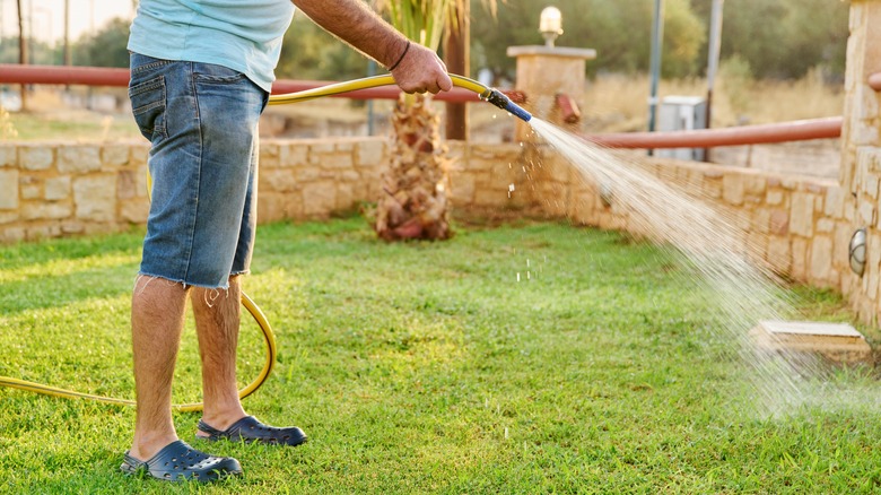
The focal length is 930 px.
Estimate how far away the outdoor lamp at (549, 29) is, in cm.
762.9
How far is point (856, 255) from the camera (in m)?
4.109
